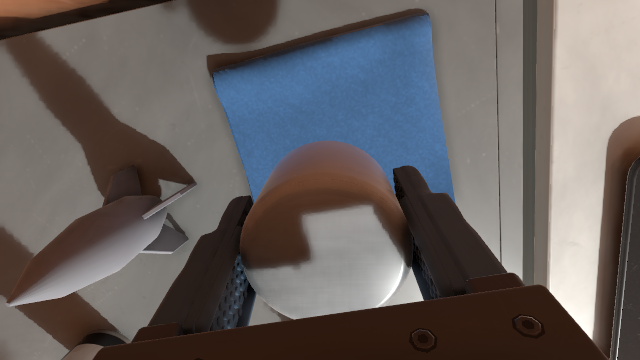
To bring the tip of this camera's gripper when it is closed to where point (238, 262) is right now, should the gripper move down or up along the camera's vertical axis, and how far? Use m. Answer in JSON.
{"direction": "down", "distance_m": 0.019}

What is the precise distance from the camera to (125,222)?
205 millimetres

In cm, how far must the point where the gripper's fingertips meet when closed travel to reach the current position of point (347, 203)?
4.9

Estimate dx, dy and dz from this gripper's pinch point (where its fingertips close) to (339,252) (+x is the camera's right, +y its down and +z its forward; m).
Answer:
(0.004, 0.013, -0.042)

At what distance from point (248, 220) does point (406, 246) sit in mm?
56

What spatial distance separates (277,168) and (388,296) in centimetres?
6.8

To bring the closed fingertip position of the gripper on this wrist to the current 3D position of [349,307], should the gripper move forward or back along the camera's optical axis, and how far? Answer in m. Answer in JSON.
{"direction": "back", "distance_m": 0.034}

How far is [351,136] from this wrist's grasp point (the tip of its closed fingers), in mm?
103

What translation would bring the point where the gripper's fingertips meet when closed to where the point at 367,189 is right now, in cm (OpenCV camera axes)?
(1.3, -1.0, -4.9)

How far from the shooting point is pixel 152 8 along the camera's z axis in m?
0.23

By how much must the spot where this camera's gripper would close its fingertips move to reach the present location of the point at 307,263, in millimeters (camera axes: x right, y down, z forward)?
(-7, 17, -40)

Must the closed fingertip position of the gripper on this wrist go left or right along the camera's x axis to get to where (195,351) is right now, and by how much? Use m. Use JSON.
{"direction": "left", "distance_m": 0.028}

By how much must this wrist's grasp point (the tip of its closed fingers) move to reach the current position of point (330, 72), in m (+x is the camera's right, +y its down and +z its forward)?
(0.005, -0.091, 0.076)

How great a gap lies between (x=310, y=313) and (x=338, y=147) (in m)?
0.07

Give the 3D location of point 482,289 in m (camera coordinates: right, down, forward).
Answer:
(0.037, 0.025, 0.072)

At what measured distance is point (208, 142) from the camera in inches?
10.06

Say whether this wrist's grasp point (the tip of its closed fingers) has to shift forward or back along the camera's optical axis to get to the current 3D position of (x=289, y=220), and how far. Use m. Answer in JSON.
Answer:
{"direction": "back", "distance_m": 0.045}

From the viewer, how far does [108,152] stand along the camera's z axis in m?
0.26

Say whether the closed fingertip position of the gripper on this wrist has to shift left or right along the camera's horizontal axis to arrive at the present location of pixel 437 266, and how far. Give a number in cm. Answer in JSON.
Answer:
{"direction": "right", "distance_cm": 2.9}

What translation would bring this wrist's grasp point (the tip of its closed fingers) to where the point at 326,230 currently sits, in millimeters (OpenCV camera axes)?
(-1, 4, -45)
